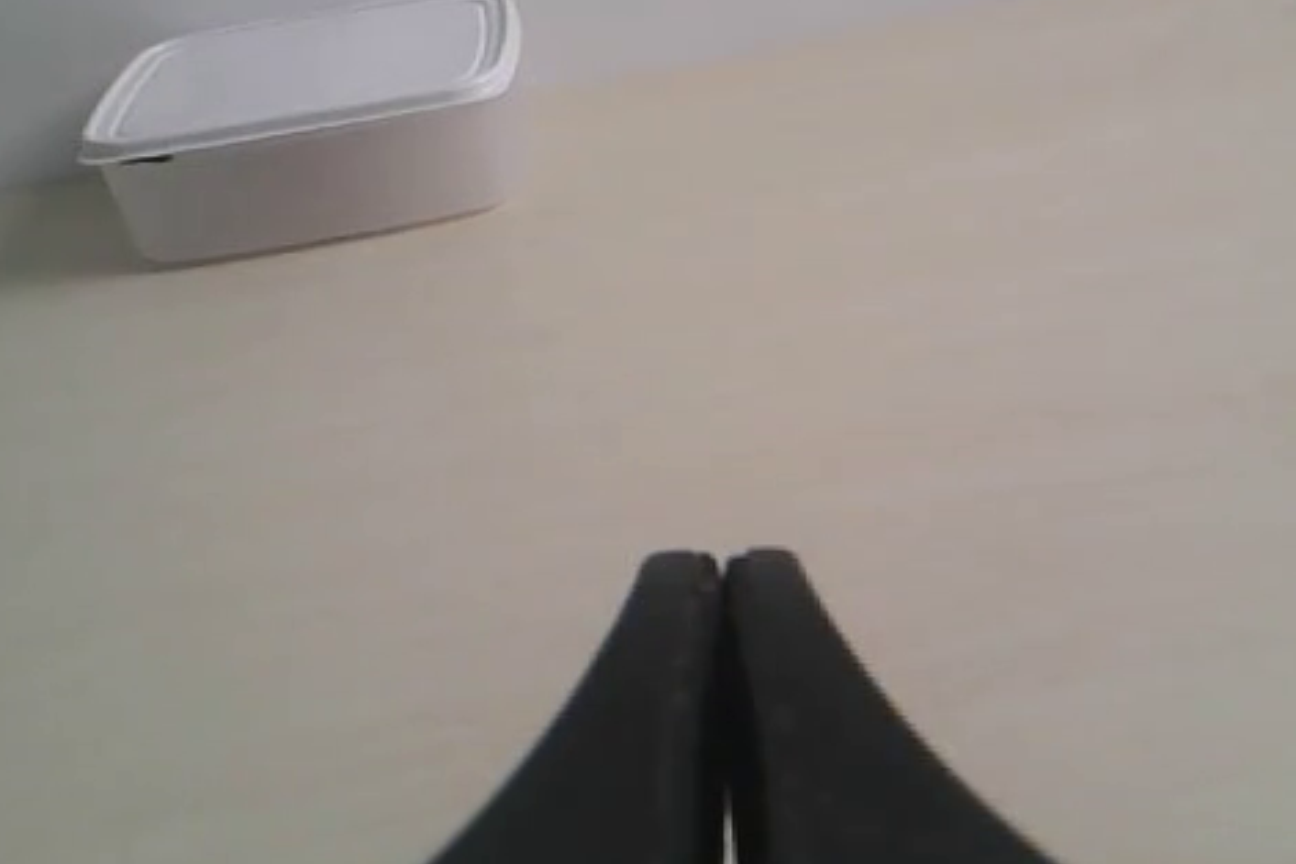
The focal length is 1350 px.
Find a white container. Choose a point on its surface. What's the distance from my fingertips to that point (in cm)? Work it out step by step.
Where the fingertips would meet: pixel (724, 651), depth ≈ 12.0 cm
White container: pixel (353, 119), depth ≈ 58.7 cm
Ahead = object depth - fingertip depth = 58.7 - 12.0 = 46.7 cm
Right of the fingertips ≈ -15.4 cm
Down from the fingertips ≈ -9.9 cm
Total distance = √(ahead² + right² + down²) = √(46.7² + (-15.4)² + (-9.9)²) = 50.2 cm
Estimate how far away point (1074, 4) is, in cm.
72.8
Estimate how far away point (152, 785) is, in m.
0.362
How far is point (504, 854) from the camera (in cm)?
7.3
